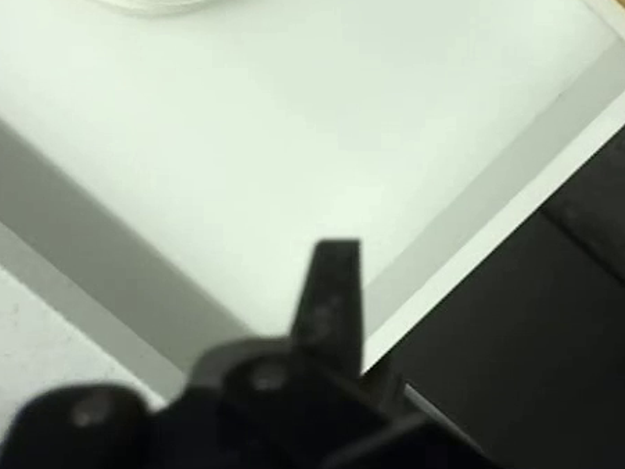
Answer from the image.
which is deeper pixel (600, 354) or pixel (319, 317)
Answer: pixel (600, 354)
Pixel (150, 32) — depth? No need to be exact.
Answer: 62 cm
Length of the straight line joining pixel (179, 21) and pixel (452, 403)? No need to be exact.
Answer: 91 cm
If I drew a straight line from pixel (280, 240) to pixel (150, 32), how long would it be? No need to be exact.
Answer: 15 cm
Estimate the distance that separates pixel (319, 317) and pixel (600, 354). No need to be exact.
Answer: 128 cm
Which of these two is further from the camera: pixel (452, 403), pixel (351, 71)?
Answer: pixel (452, 403)
